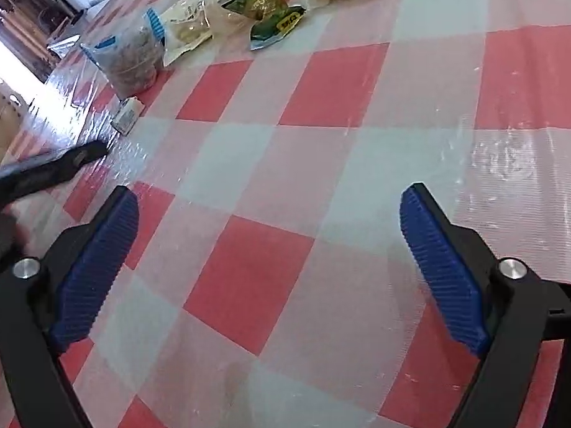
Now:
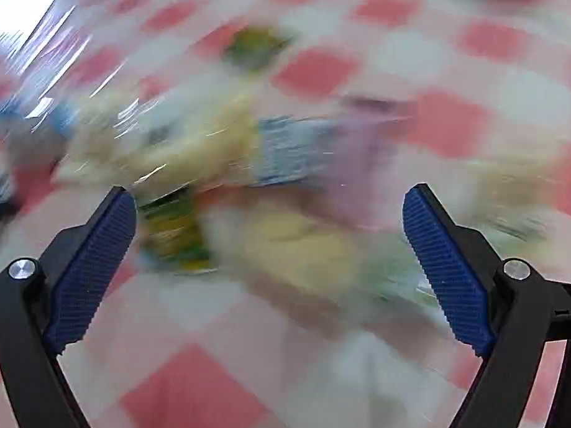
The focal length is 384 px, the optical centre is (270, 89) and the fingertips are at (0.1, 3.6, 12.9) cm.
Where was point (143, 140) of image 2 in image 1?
out of view
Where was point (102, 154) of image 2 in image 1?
[193, 33]
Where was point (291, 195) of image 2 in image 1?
out of view
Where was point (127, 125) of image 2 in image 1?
out of view
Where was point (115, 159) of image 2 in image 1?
[205, 22]
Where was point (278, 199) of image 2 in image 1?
out of view
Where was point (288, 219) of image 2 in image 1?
out of view
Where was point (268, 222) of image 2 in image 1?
out of view
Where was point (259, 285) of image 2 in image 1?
out of view
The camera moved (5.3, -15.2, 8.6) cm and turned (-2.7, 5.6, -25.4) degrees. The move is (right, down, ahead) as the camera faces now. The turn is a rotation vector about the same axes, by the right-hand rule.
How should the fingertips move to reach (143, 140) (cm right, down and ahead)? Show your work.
In image 1: out of view, so can't triangulate
Estimated depth ≈ 22.9 cm
Right of the camera ≈ -7.9 cm
Down from the camera ≈ 3.1 cm
From the fingertips = (right, down, depth) - fingertips = (-7.9, 3.1, 22.9) - (0.1, 3.6, 12.9) = (-8.0, -0.5, 10.0) cm
Would closing now pinch that exact spot? no
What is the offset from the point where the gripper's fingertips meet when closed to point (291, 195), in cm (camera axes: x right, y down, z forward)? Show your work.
In image 1: out of view, so can't triangulate
Estimated depth ≈ 21.1 cm
Right of the camera ≈ 1.2 cm
Down from the camera ≈ 6.0 cm
From the fingertips = (right, down, depth) - fingertips = (1.2, 6.0, 21.1) - (0.1, 3.6, 12.9) = (1.1, 2.4, 8.2) cm
Would closing now pinch that exact spot? no
